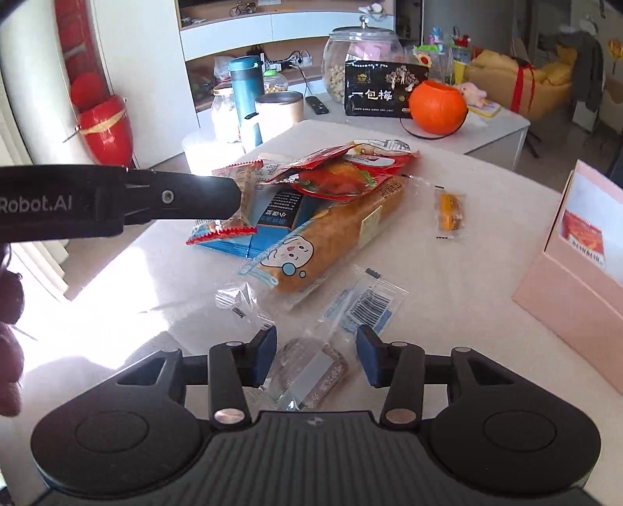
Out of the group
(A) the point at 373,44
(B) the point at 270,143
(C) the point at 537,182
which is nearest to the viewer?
(B) the point at 270,143

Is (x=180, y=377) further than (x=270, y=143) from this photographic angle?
No

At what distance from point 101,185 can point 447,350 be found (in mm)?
188

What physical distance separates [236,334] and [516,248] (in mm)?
235

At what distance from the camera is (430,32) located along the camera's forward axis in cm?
220.9

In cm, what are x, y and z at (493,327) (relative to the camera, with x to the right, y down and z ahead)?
(11.9, 4.4, 16.4)

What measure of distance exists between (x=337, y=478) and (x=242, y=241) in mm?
194

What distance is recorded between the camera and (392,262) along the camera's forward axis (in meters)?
0.209

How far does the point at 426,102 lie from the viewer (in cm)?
58.0

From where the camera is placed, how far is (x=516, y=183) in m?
0.280

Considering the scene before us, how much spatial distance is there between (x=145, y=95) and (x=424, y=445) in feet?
5.714

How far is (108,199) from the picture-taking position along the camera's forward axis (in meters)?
0.074

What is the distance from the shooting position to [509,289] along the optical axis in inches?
7.21

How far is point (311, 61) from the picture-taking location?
6.109 feet

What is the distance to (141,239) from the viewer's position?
0.244 m

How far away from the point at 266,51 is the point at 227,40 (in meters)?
0.461

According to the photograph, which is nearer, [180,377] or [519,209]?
[180,377]

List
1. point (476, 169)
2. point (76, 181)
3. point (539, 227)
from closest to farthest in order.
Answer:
point (76, 181), point (539, 227), point (476, 169)

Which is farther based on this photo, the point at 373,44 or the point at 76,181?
the point at 373,44

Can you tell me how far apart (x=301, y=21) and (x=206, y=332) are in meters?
2.032

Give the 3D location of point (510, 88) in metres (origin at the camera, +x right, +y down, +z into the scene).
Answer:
(1.142, -1.020, 1.186)

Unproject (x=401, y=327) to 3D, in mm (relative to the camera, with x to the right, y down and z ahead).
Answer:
(53, 40, 172)

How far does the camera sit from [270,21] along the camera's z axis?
4.293ft
